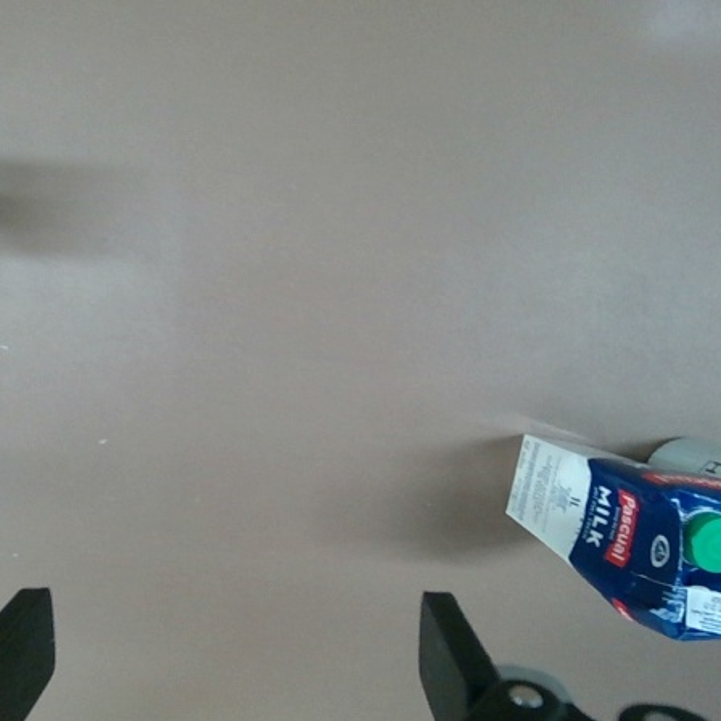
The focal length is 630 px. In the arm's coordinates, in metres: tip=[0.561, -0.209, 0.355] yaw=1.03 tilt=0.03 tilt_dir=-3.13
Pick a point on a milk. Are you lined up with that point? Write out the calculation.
Milk: at (636, 541)
Going straight down, the gripper lands at: (271, 440)
Offset right in the image: about 0.216 m
Offset up in the image: about -0.039 m
Image right, in the arm's axes = (cos(yaw), sin(yaw)) = (cos(1.03), sin(1.03)) = (0.515, 0.857)
Image up, in the arm's axes = (-sin(yaw), cos(yaw)) = (-0.857, 0.515)
Move = offset right * image right + offset up * image up = 0.216 * (0.515, 0.857) + (-0.039) * (-0.857, 0.515) = (0.145, 0.165) m
New position = tip + move = (0.561, -0.209) + (0.145, 0.165) = (0.706, -0.044) m
Distance to move = sqrt(0.145^2 + 0.165^2) = 0.220 m
Lined up (within 0.02 m)? 0.220 >= 0.02, so no
